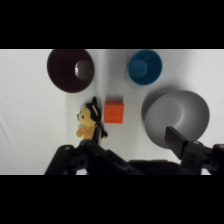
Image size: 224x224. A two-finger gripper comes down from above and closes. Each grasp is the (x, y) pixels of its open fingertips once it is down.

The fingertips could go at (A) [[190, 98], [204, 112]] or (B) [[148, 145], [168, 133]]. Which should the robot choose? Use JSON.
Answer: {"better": "B", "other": "finger_hits_object"}

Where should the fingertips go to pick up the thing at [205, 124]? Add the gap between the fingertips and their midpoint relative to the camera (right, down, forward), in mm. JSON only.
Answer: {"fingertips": [[167, 86], [167, 111]], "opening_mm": 77, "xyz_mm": [168, -38, 366]}

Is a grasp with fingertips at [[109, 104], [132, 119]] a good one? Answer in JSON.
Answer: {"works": false, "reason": "finger_hits_object"}

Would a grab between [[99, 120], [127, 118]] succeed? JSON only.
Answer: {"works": true}

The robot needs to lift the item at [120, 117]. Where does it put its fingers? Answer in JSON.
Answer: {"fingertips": [[101, 110], [126, 111]]}

